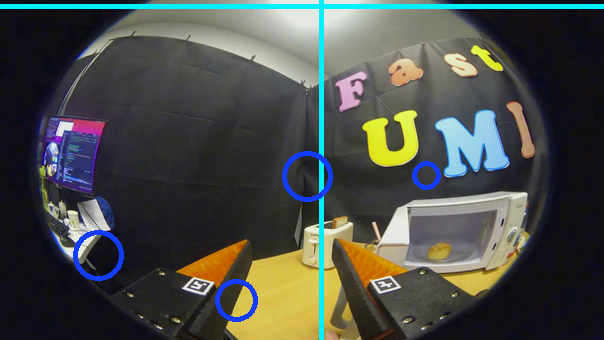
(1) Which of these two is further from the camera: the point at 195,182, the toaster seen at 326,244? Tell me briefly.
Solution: The point at 195,182.
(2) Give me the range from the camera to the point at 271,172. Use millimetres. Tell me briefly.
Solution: Approximately 998 millimetres.
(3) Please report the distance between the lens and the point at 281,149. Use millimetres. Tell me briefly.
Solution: Looks like 1069 millimetres.
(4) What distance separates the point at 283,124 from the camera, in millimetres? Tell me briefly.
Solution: The point at 283,124 sits about 1123 millimetres away.
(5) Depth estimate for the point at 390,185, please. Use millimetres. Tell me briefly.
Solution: The point at 390,185 sits about 744 millimetres away.
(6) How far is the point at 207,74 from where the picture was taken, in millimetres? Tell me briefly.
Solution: Roughly 778 millimetres from the viewpoint.
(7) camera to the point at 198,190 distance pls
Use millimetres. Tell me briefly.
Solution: Its depth is about 719 millimetres.
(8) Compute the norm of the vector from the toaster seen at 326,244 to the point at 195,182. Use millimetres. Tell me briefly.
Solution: Just about 656 millimetres.
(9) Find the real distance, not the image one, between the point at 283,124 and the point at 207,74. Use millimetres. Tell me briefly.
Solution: Roughly 635 millimetres in a straight line.
